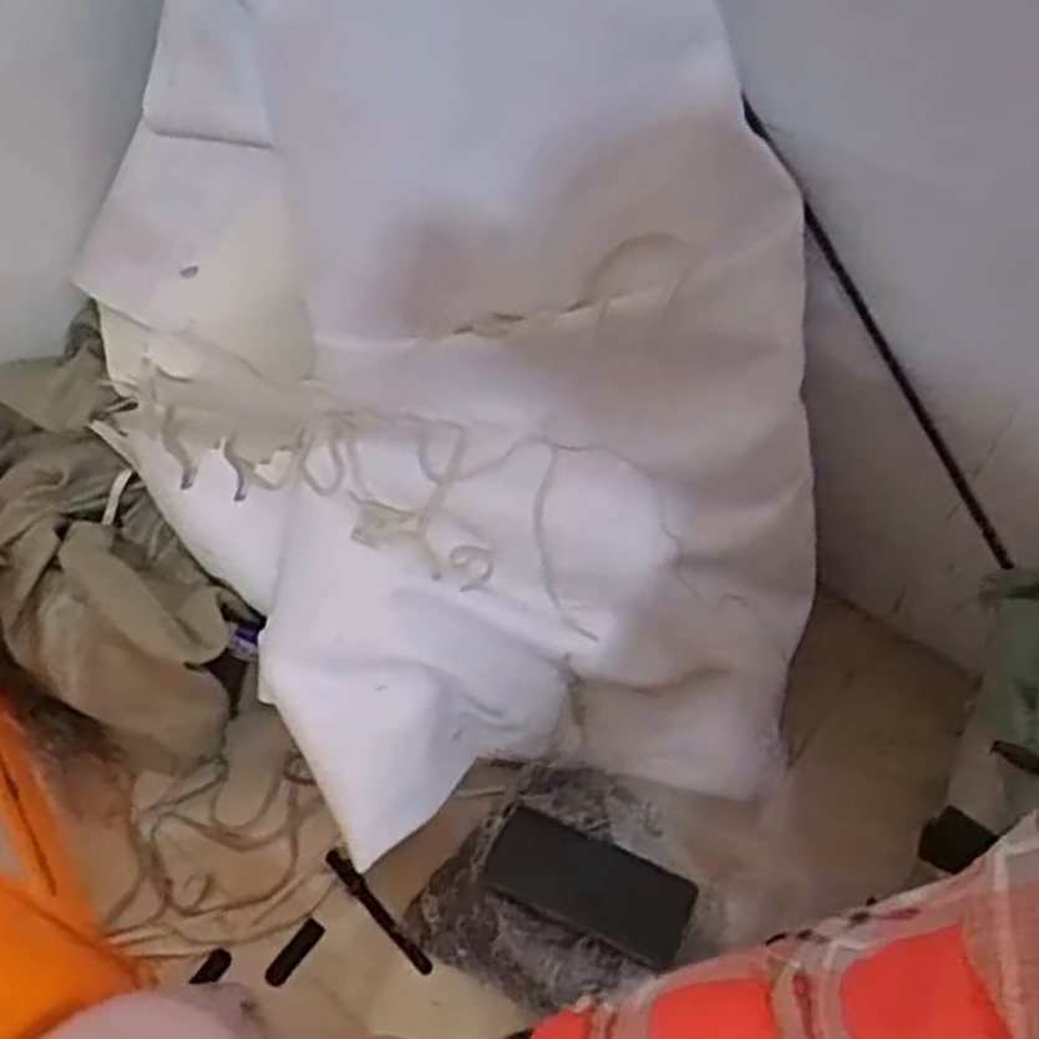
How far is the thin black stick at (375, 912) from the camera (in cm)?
82.4
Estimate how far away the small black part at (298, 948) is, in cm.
80.0
